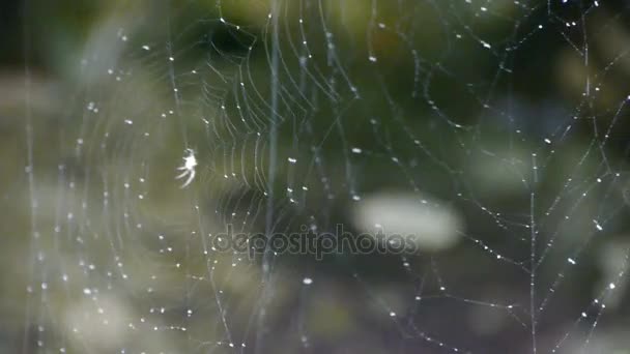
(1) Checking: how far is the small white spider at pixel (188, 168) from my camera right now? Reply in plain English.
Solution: 11.0 inches, roughly.
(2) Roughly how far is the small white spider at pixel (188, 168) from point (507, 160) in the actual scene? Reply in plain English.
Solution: Around 3.5 inches, point to point.
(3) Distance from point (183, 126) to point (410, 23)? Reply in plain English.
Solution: Approximately 2.7 inches.
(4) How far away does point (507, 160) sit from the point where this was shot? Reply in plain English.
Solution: About 10.5 inches.
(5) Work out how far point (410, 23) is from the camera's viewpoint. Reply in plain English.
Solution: 10.4 inches.
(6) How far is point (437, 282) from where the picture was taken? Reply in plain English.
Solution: Point (437, 282) sits about 11.0 inches away.
